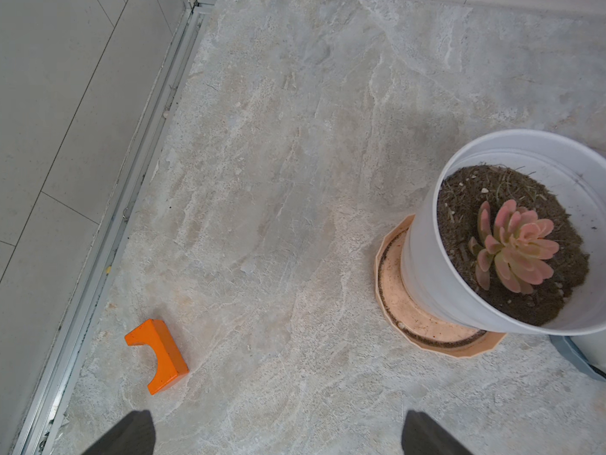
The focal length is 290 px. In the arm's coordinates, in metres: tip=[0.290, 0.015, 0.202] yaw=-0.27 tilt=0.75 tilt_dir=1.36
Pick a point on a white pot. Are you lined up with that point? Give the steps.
White pot: pixel (599, 198)
Where the gripper would land if lowered straight down: (289, 371)
Offset right in the image ≈ 0.216 m
Offset up in the image ≈ 0.114 m
Image right, in the arm's axes = (cos(yaw), sin(yaw)) = (cos(-0.27), sin(-0.27)) = (0.964, -0.267)
Image up, in the arm's axes = (-sin(yaw), cos(yaw)) = (0.267, 0.964)
Move = offset right · image right + offset up · image up = 0.216 · (0.964, -0.267) + 0.114 · (0.267, 0.964) = (0.239, 0.052) m
Target = tip + move = (0.290, 0.015) + (0.239, 0.052) = (0.529, 0.067) m
Distance to move = √(0.239² + 0.052²) = 0.245 m
Lined up (within 0.02 m)? 0.245 ≥ 0.02, so no
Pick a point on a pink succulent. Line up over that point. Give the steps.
Pink succulent: pixel (519, 248)
Where the gripper would land if lowered straight down: (289, 371)
Offset right in the image ≈ 0.162 m
Offset up in the image ≈ 0.083 m
Image right, in the arm's axes = (cos(yaw), sin(yaw)) = (cos(-0.27), sin(-0.27)) = (0.964, -0.267)
Image up, in the arm's axes = (-sin(yaw), cos(yaw)) = (0.267, 0.964)
Move = offset right · image right + offset up · image up = 0.162 · (0.964, -0.267) + 0.083 · (0.267, 0.964) = (0.178, 0.037) m
Target = tip + move = (0.290, 0.015) + (0.178, 0.037) = (0.468, 0.052) m
Distance to move = √(0.178² + 0.037²) = 0.182 m
Lined up before moving (within 0.02 m)? 0.182 ≥ 0.02, so no
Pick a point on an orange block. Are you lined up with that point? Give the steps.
Orange block: pixel (151, 334)
Where the gripper would land if lowered straight down: (289, 371)
Offset right in the image ≈ -0.129 m
Offset up in the image ≈ 0.033 m
Image right, in the arm's axes = (cos(yaw), sin(yaw)) = (cos(-0.27), sin(-0.27)) = (0.964, -0.267)
Image up, in the arm's axes = (-sin(yaw), cos(yaw)) = (0.267, 0.964)
Move = offset right · image right + offset up · image up = -0.129 · (0.964, -0.267) + 0.033 · (0.267, 0.964) = (-0.116, 0.066) m
Target = tip + move = (0.290, 0.015) + (-0.116, 0.066) = (0.174, 0.081) m
Distance to move = √((-0.116)² + 0.066²) = 0.133 m
Lined up (within 0.02 m)? 0.133 ≥ 0.02, so no
